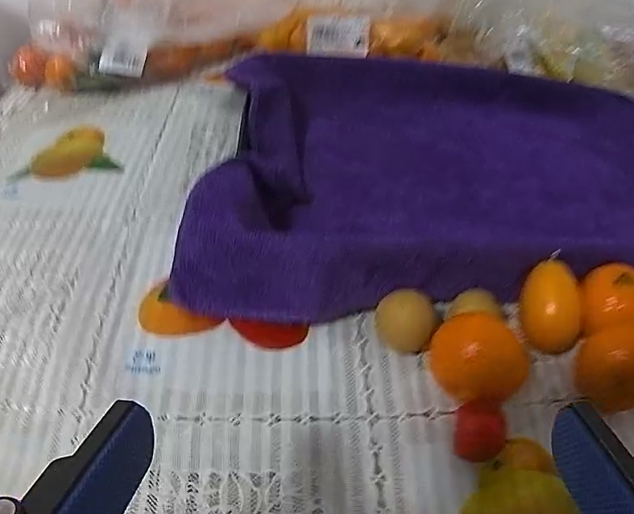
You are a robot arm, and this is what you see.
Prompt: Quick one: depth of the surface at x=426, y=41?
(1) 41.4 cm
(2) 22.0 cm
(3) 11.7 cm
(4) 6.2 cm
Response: 1

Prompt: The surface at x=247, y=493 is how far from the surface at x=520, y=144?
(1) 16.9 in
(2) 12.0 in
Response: 2

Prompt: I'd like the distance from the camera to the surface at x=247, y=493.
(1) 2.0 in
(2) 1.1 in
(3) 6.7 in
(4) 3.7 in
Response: 3

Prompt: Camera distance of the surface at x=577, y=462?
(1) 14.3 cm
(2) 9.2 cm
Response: 2

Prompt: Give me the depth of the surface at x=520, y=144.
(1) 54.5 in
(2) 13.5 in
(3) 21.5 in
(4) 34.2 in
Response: 2

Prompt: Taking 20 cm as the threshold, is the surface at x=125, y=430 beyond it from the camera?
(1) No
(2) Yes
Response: 1

